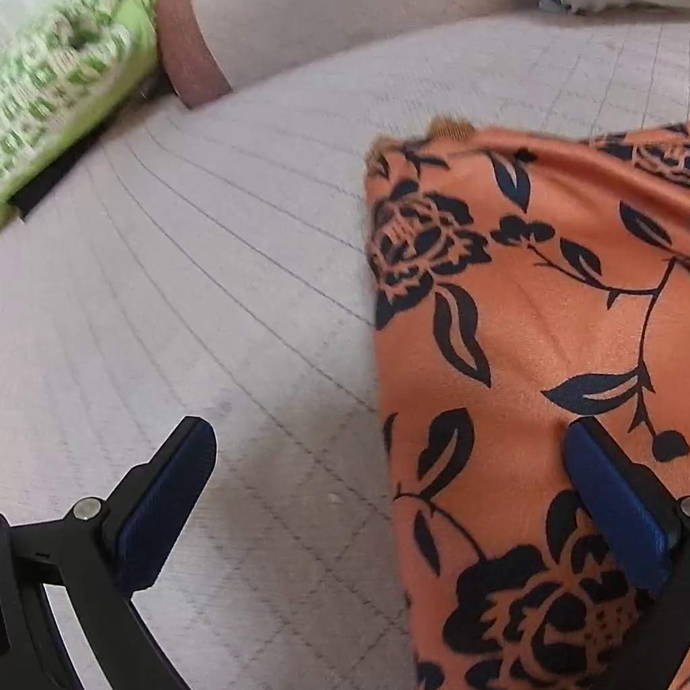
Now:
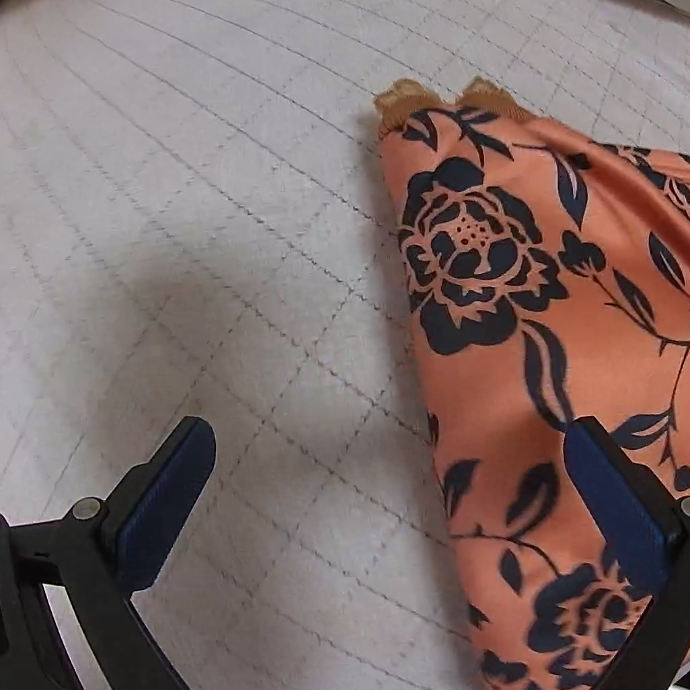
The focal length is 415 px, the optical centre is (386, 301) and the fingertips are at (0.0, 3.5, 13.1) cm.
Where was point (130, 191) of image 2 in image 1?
[199, 261]
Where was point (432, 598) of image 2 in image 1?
[396, 596]
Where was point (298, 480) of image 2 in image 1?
[289, 472]
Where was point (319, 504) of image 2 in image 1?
[303, 493]
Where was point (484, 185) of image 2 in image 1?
[420, 193]
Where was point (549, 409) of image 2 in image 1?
[457, 356]
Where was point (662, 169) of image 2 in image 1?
[631, 141]
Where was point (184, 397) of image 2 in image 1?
[218, 404]
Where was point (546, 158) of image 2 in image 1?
[483, 159]
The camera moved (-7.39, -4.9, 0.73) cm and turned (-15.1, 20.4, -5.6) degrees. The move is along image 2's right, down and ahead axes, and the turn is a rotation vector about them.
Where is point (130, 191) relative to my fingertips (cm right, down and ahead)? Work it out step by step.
Match in image 1: (199, 261)
Lens distortion: too large to triangulate
Depth ≈ 18.3 cm
Right of the camera ≈ -13.6 cm
Down from the camera ≈ -5.8 cm
From the fingertips = (right, down, depth) − fingertips = (-13.6, -5.8, 18.3) − (0.0, 3.5, 13.1) = (-13.6, -9.3, 5.2) cm
Is that point where the fingertips would close? no
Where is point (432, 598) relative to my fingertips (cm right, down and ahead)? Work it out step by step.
Match in image 1: (396, 596)
Lens distortion: large, but it mostly cancels out here
With the camera's turn undone = (396, 596) rotated by (15.1, -20.4, 5.6) degrees = (229, 459)
Disparity in x = 229 − 432 = -203 px
Pixels from centre = 229 − 386 = -157 px
Depth = (focal length × move right − pixels from centre × move ahead) / disparity = (415 × (-7.39) − (-157) × 0.73) / (-203) = (-3066.85 − (-114.61)) / (-203) = -2952.24 / (-203) = 14.5 cm
Right of the camera ≈ 2.0 cm
Down from the camera ≈ 12.9 cm
From the fingertips = (right, down, depth) − fingertips = (2.0, 12.9, 14.5) − (0.0, 3.5, 13.1) = (2.0, 9.4, 1.4) cm
Is that point where the fingertips would close? no
